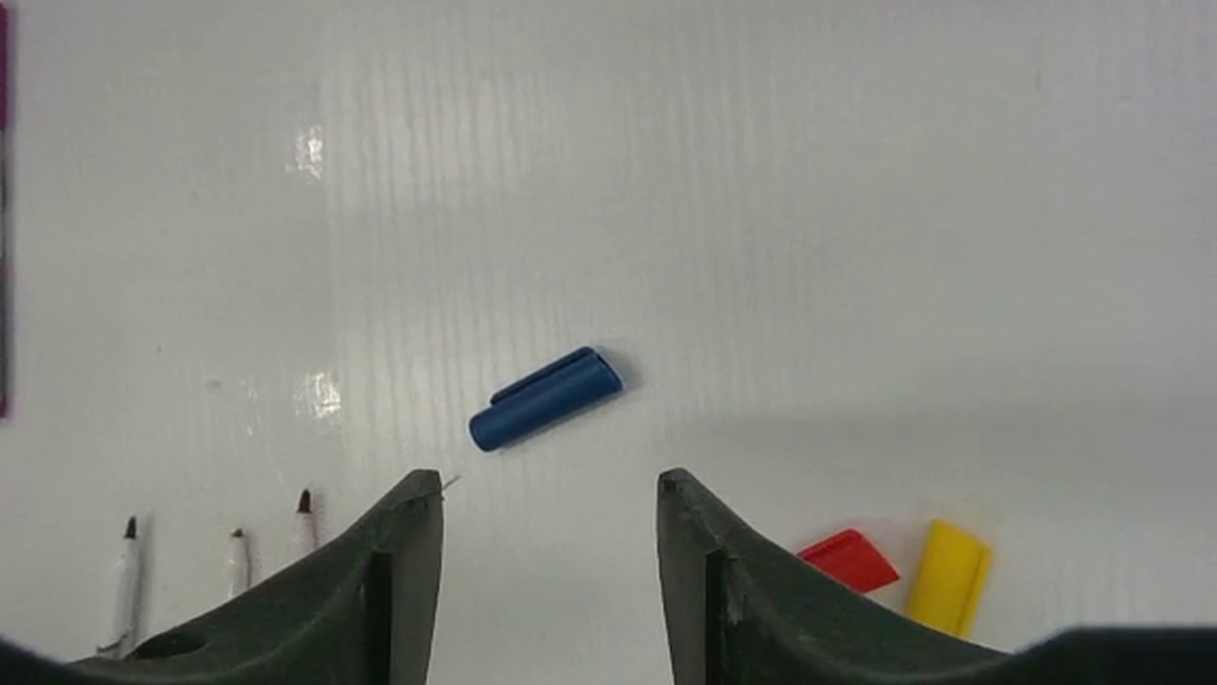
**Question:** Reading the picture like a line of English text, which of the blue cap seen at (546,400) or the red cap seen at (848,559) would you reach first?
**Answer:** the blue cap

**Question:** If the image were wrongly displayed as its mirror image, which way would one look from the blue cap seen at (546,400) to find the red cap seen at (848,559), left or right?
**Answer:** left

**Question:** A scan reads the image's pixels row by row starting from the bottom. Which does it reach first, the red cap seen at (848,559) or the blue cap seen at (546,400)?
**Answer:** the red cap

